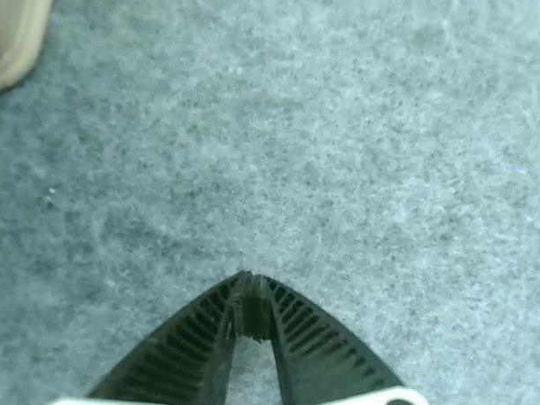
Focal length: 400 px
Looking through the camera, the basket near x=13, y=32 is about 12.0 cm away.
The estimated depth of the surface at x=27, y=349 from the camera is 12.1 cm.
The z-distance from the camera to the surface at x=140, y=216 is 12.8 cm.
